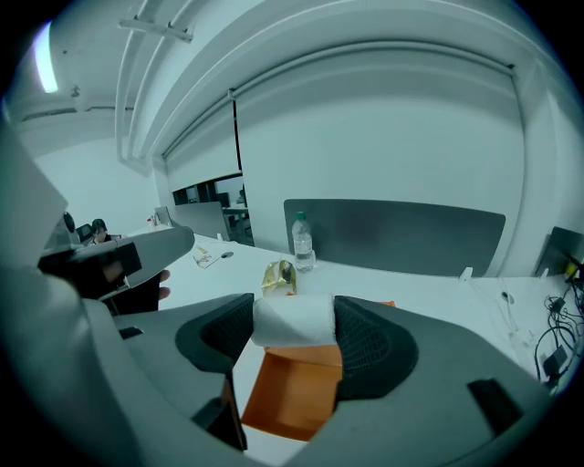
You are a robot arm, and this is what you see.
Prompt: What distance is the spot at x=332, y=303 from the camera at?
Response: It's 3.5 in away.

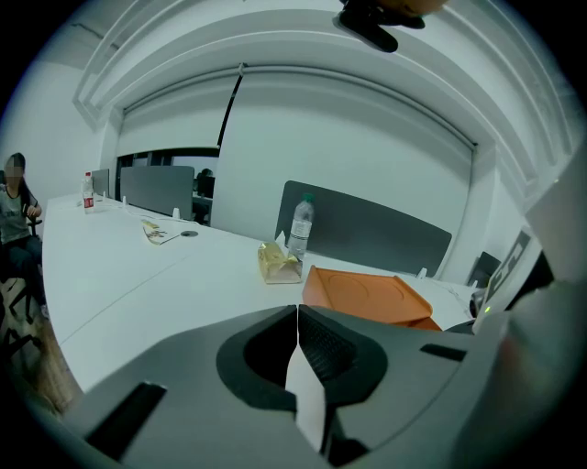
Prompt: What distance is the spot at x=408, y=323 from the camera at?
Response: It's 7.5 in away.

